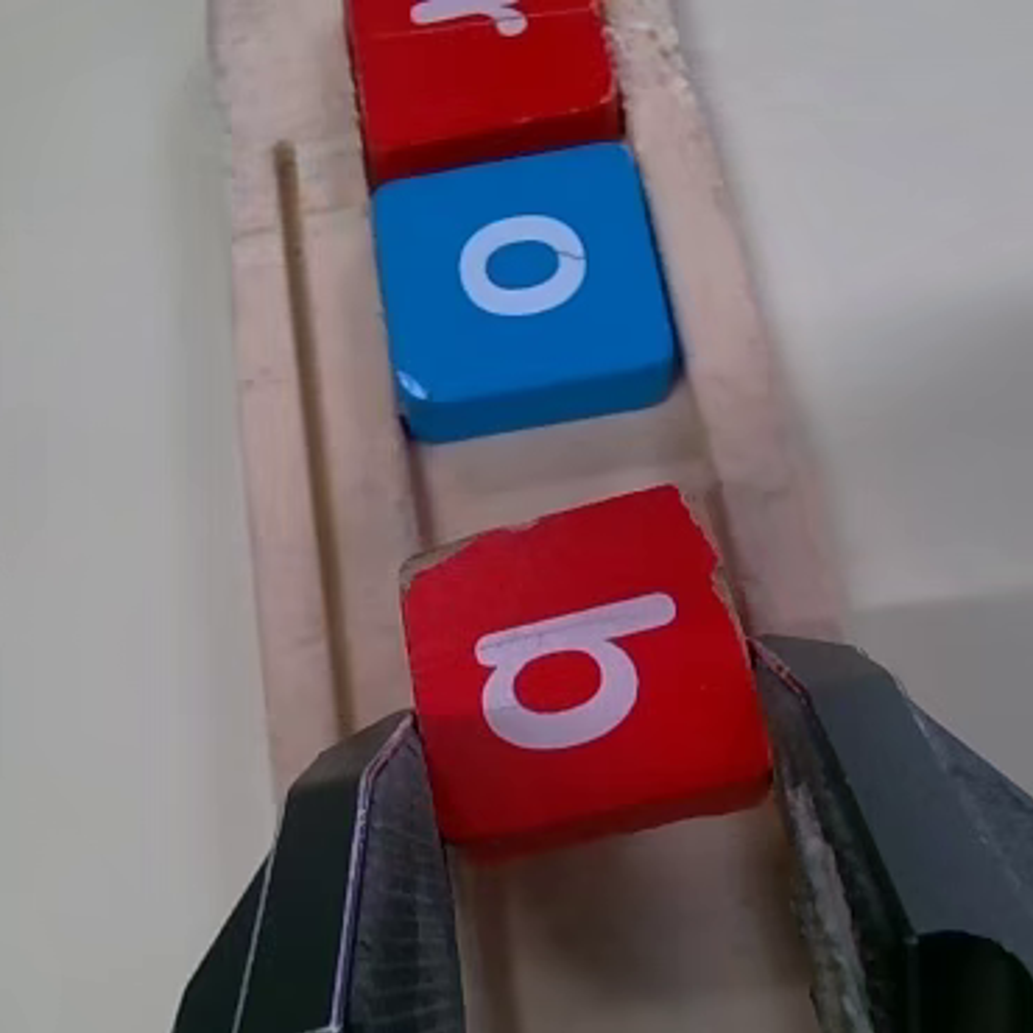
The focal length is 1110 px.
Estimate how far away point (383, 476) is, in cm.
12.2
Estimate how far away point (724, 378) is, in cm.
12.4
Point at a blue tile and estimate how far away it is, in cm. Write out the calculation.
Position in the image: (520, 272)
Edges: (386, 318), (658, 267)
Span in pixels = sqrt((658 - 386)^2 + (318 - 267)^2) = 277 px
True span ≈ 3.1 cm
Depth = focal length * true span / span in pixels = 1110 * 3.1 / 277 = 12.4 cm
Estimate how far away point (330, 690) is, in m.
0.12
